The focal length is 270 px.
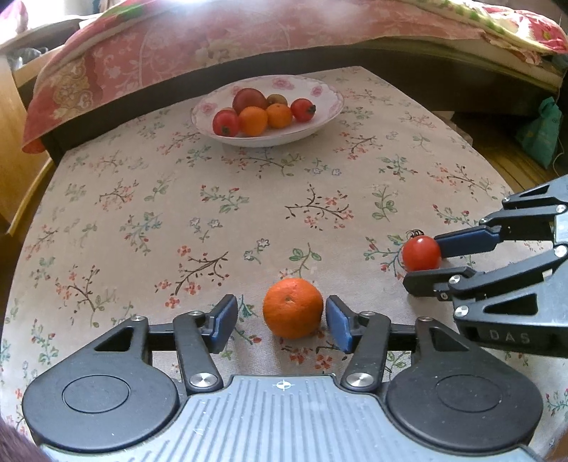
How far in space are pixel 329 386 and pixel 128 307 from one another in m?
0.172

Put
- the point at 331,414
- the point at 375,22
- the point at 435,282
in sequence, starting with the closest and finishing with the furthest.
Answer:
the point at 331,414, the point at 435,282, the point at 375,22

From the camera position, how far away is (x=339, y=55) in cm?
38.5

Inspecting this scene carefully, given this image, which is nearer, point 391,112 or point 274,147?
point 274,147

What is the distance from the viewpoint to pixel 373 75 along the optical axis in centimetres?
39.6

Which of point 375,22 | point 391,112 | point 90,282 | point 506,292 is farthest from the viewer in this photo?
point 375,22

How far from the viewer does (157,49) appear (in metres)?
0.302

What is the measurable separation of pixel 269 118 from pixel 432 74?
1.521 ft

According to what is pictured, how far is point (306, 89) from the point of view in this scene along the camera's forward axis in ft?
1.068

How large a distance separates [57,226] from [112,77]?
0.261m

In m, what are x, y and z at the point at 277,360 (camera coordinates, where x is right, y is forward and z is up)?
(-0.004, 0.150, -0.072)

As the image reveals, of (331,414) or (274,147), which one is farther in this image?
(274,147)

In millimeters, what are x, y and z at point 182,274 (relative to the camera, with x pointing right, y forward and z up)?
(-76, 189, -26)

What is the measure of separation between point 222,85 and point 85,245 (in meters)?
0.322

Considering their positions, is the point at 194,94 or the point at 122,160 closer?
the point at 122,160

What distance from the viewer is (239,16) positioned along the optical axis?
305 mm

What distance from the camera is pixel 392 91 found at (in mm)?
358

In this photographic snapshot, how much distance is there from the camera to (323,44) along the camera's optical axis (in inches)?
14.10

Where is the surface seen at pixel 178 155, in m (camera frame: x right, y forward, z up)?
(-0.123, 0.286, 0.100)

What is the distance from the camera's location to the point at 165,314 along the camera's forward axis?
0.169 m

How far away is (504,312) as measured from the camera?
82 millimetres

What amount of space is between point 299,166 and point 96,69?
384mm

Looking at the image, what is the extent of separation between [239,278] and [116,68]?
40.3 centimetres
